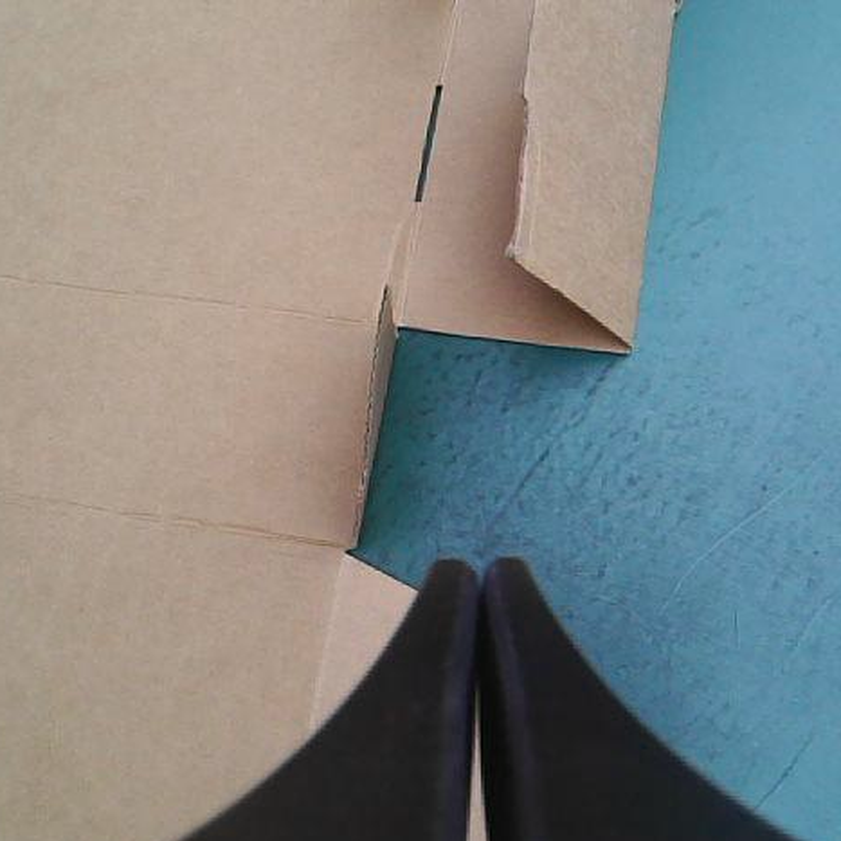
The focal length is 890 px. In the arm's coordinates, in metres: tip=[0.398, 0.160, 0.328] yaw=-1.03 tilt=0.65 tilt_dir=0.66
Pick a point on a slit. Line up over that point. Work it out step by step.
Slit: pixel (427, 144)
Going straight down, the gripper lands at: (517, 644)
Gap right in the image: about -0.042 m
Gap up in the image: about 0.223 m
Image right, in the arm's axes = (cos(yaw), sin(yaw)) = (cos(-1.03), sin(-1.03)) = (0.515, -0.857)
Image up, in the arm's axes = (-sin(yaw), cos(yaw)) = (0.857, 0.515)
Move = gap right * image right + gap up * image up = -0.042 * (0.515, -0.857) + 0.223 * (0.857, 0.515) = (0.169, 0.151) m
Target = tip + move = (0.398, 0.160) + (0.169, 0.151) = (0.567, 0.311) m
Length of the move = sqrt(0.169^2 + 0.151^2) = 0.227 m
Lined up already (within 0.02 m)? 0.227 >= 0.02, so no
